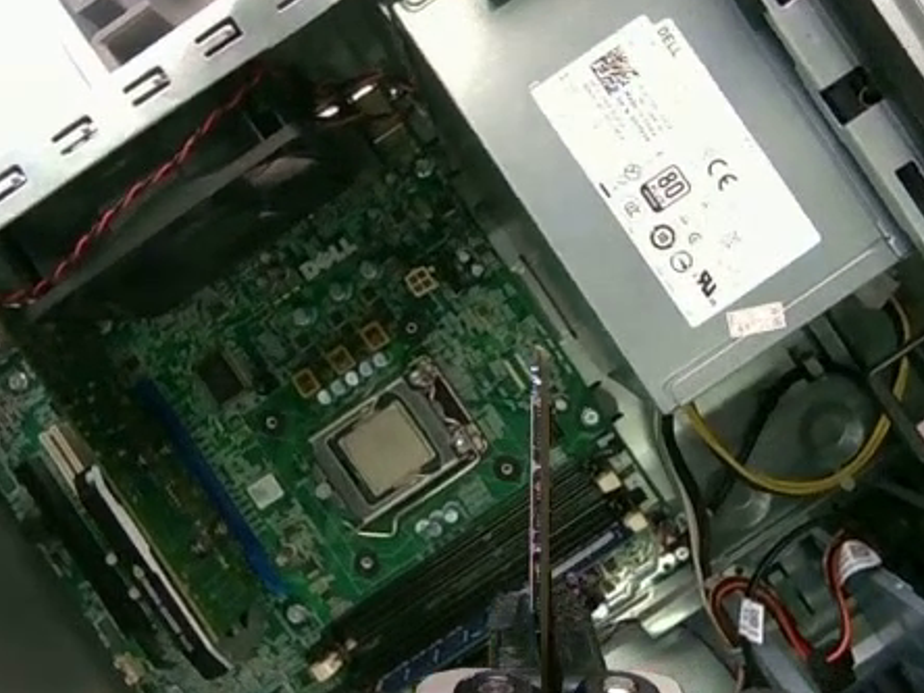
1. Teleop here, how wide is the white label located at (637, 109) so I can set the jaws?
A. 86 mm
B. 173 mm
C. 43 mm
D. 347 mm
C
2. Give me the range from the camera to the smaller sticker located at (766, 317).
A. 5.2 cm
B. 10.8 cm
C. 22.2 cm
C
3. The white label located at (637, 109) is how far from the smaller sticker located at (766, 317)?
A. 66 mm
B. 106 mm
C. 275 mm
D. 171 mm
A
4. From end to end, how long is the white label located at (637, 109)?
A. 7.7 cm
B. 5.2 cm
A
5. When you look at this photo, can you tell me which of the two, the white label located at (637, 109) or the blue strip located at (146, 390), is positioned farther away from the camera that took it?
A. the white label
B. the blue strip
B
